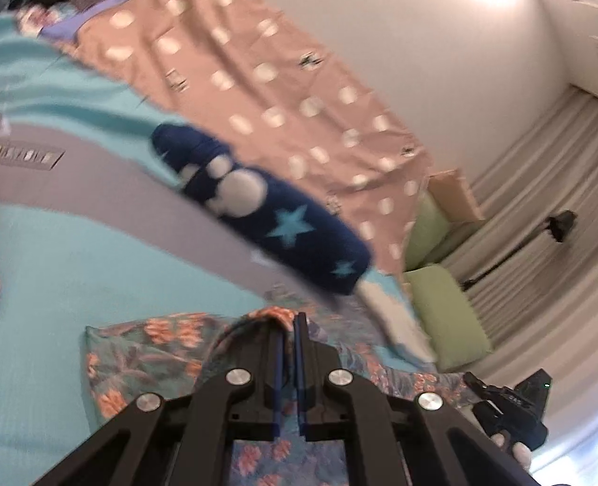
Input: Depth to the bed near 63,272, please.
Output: 16.1 centimeters
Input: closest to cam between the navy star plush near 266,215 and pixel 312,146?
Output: the navy star plush near 266,215
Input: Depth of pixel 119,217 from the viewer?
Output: 23.5 centimeters
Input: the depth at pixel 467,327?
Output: 108.4 centimeters
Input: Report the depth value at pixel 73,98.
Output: 31.6 centimeters
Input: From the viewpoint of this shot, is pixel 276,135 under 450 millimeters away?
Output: no
